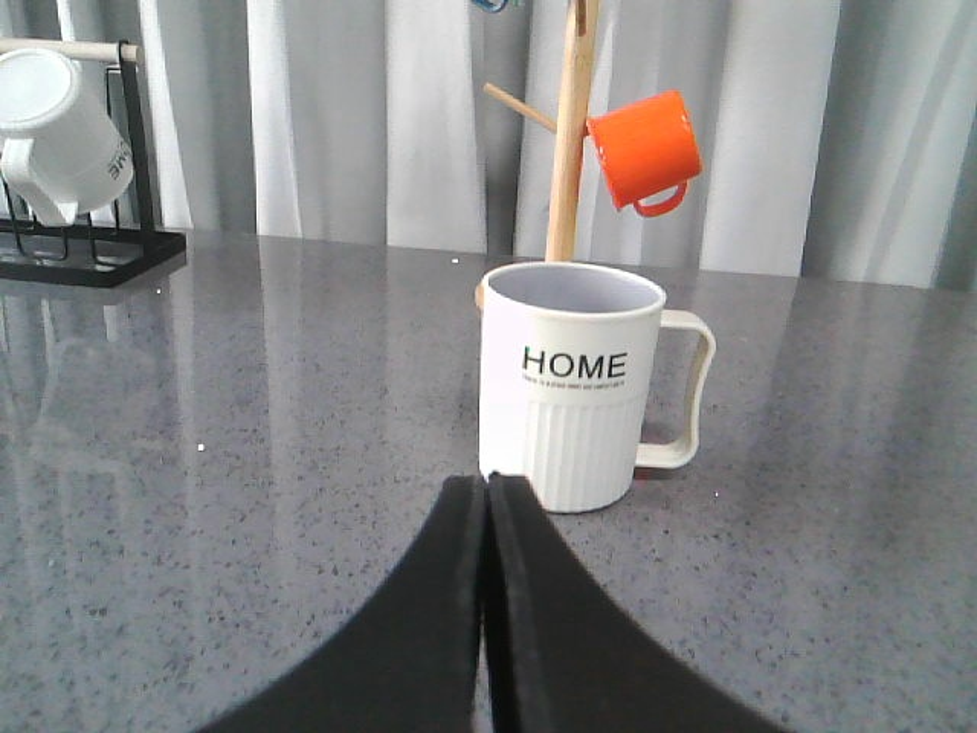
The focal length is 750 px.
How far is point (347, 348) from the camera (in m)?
0.51
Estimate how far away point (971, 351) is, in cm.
57.1
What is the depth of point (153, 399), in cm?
42.5
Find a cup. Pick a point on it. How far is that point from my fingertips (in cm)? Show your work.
Where the fingertips would meet: pixel (502, 555), depth ≈ 11.7 cm
Cup: pixel (568, 327), depth ≈ 30.6 cm
Ahead = object depth − fingertip depth = 30.6 − 11.7 = 18.9 cm
Right of the fingertips ≈ 3.2 cm
Down from the fingertips ≈ -4.1 cm
Distance = √(ahead² + right² + down²) = √(18.9² + 3.2² + (-4.1)²) = 19.6 cm
